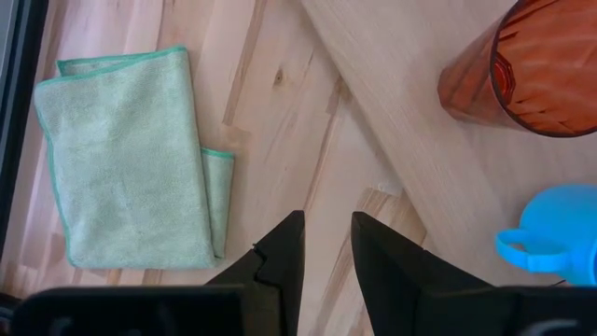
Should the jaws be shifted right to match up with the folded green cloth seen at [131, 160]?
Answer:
No.
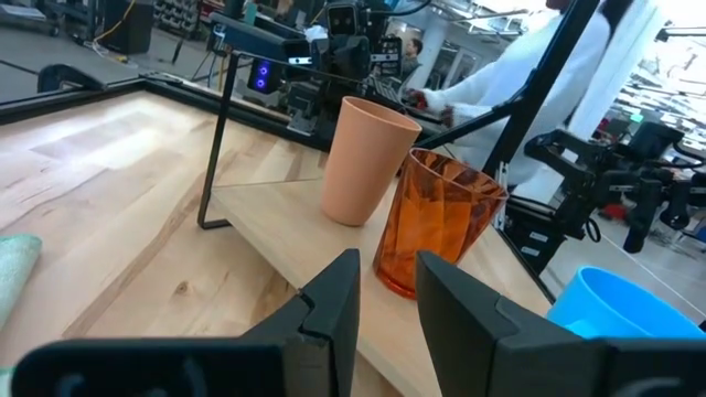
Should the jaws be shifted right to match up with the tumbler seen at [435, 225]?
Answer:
Yes.
